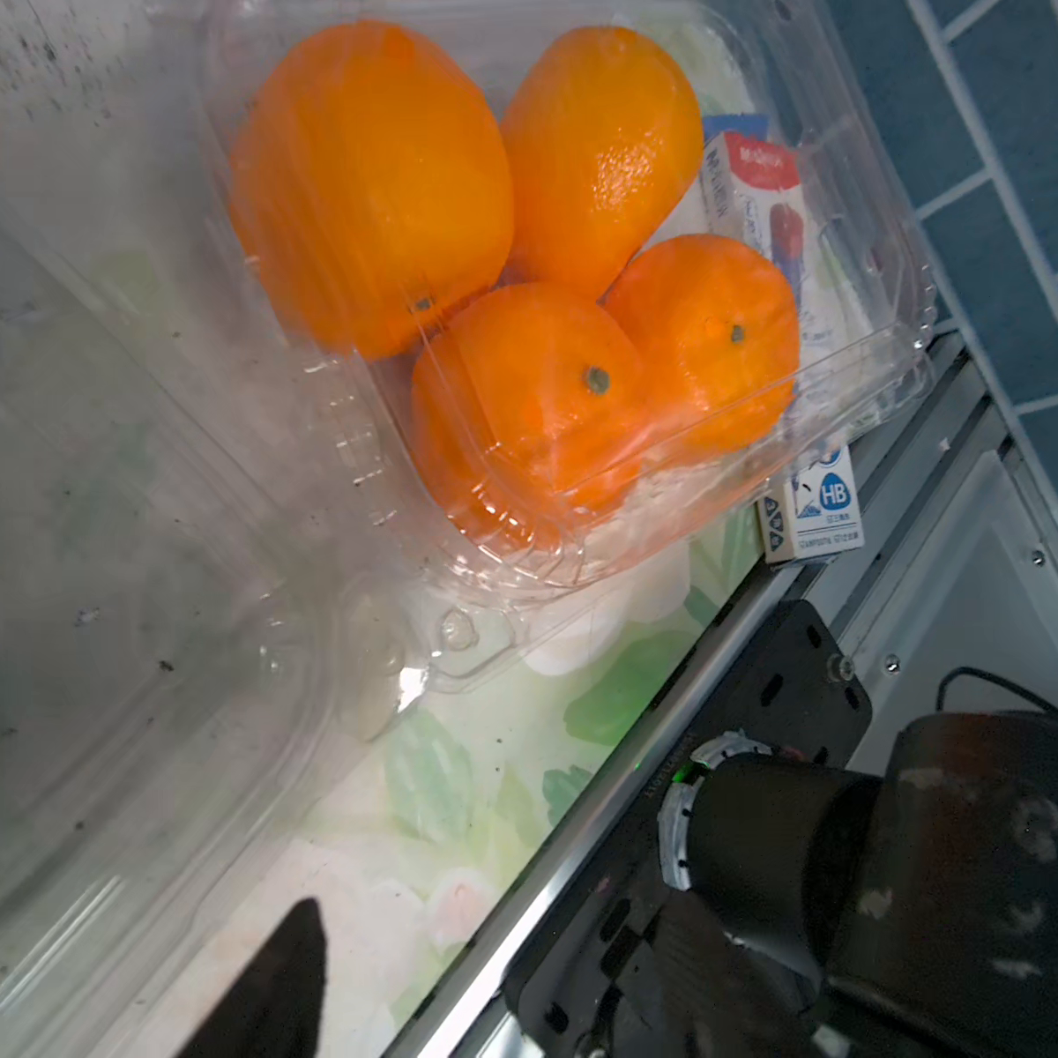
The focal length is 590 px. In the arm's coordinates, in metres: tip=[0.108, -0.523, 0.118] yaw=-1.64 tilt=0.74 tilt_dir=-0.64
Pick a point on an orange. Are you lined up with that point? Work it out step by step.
Orange: at (368, 204)
Going straight down, the gripper lands at: (352, 779)
Offset right in the picture ≈ -0.015 m (measured in the arm's xy plane; from this camera angle, the point appears right of the landing spot)
Offset up in the picture ≈ 0.132 m
Picture right, in the arm's axes = (cos(yaw), sin(yaw)) = (cos(-1.64), sin(-1.64)) = (-0.069, -0.998)
Picture up, in the arm's axes = (-sin(yaw), cos(yaw)) = (0.998, -0.069)
Move = offset right * picture right + offset up * picture up = -0.015 * (-0.069, -0.998) + 0.132 * (0.998, -0.069) = (0.133, 0.006) m
Goal = tip + move = (0.108, -0.523) + (0.133, 0.006) = (0.241, -0.517) m
Length of the move = sqrt(0.133^2 + 0.006^2) = 0.133 m
Lined up (within 0.02 m)? 0.133 >= 0.02, so no
